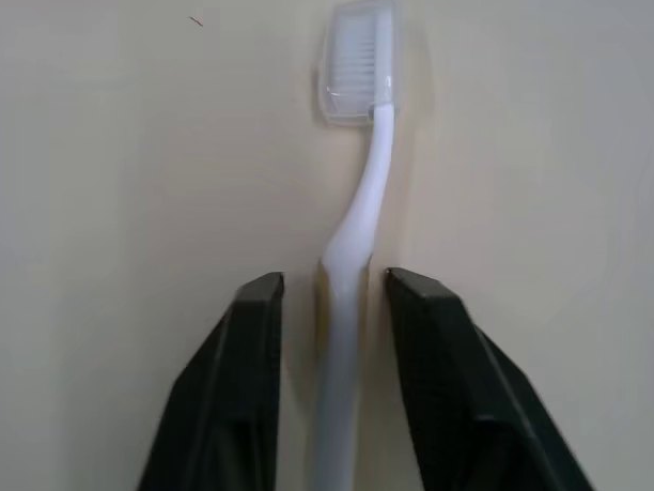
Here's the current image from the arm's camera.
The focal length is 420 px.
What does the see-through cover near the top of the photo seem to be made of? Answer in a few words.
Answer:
Clear plastic
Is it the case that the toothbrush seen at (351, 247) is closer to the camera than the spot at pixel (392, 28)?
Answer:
Yep.
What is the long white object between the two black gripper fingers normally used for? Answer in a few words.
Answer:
Brushing teeth
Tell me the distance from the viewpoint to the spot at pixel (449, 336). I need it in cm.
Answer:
That's 6.7cm.
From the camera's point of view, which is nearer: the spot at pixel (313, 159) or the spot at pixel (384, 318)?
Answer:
That would be the spot at pixel (384, 318).
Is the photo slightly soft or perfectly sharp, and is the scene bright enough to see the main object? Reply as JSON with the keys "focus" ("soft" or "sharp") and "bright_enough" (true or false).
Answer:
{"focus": "soft", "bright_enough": true}
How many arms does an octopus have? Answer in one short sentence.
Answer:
An octopus has eight arms.
